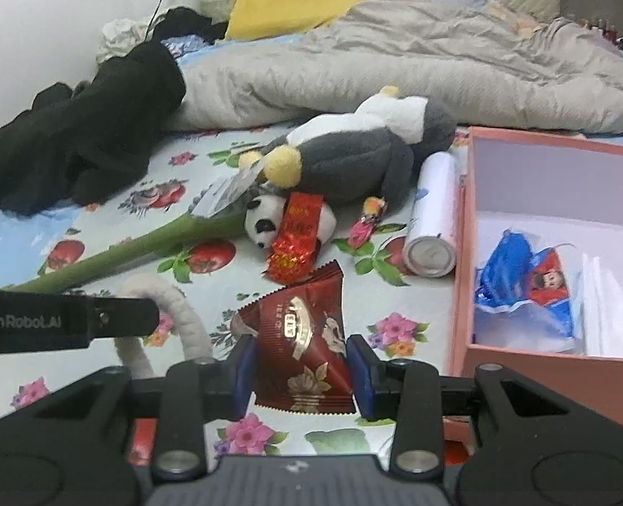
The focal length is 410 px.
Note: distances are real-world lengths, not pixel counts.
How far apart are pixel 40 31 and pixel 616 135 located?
202.4cm

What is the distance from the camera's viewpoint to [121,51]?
1660 millimetres

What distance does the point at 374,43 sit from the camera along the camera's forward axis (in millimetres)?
956

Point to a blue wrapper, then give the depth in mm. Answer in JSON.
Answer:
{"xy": [521, 275], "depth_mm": 361}

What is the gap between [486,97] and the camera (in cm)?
66.7

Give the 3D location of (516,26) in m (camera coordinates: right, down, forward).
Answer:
(0.642, -0.696, 1.008)

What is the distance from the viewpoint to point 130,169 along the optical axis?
26.57 inches

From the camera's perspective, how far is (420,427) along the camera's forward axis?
6.8 centimetres

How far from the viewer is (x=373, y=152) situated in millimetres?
491

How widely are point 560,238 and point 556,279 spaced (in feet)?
0.428

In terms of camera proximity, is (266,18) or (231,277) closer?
(231,277)

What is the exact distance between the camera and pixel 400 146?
0.529 metres

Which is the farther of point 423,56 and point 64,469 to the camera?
point 423,56

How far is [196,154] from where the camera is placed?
75.1 centimetres

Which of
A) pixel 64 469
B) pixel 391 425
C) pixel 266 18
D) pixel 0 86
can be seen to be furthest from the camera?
pixel 266 18

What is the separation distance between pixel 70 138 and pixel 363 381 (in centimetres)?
73.8

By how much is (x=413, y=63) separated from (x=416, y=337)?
1.884 feet

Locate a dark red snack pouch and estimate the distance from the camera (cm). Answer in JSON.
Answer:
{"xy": [304, 341], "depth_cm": 13.6}

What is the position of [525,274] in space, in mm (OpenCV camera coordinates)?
(217, 22, 376)
